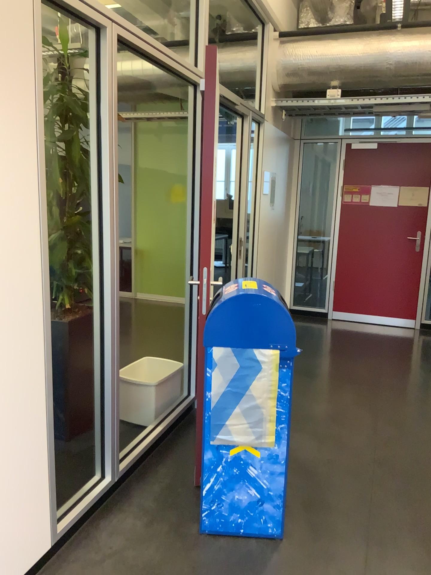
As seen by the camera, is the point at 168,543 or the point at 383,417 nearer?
the point at 168,543

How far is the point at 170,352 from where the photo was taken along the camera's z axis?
10.5 feet

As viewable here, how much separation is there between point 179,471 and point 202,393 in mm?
743

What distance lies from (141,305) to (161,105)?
122cm

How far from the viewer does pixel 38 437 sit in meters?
1.74

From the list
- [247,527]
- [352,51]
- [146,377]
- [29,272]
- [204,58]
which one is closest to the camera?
[29,272]

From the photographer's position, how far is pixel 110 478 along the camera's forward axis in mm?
2270

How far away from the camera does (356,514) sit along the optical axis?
2248 mm

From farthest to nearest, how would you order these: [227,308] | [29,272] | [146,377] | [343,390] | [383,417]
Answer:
[343,390], [383,417], [146,377], [227,308], [29,272]

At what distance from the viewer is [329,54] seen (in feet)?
13.8

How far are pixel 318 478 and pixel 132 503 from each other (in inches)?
38.2

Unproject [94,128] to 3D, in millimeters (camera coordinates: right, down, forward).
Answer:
(-625, -795, 2488)

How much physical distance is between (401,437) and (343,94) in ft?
9.84

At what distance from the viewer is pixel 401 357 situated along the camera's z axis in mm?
4488

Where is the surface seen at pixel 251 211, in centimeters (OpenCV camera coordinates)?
(35, -66, 450)

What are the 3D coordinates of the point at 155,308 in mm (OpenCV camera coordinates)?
(-378, 168, 3029)

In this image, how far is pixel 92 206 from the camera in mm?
2559

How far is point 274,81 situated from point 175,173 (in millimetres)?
2012

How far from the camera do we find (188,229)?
3078 millimetres

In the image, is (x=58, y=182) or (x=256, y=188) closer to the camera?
(x=58, y=182)

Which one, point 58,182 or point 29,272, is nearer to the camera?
point 29,272

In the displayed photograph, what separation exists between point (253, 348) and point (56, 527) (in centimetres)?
108

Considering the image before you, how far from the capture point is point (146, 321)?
3014 mm
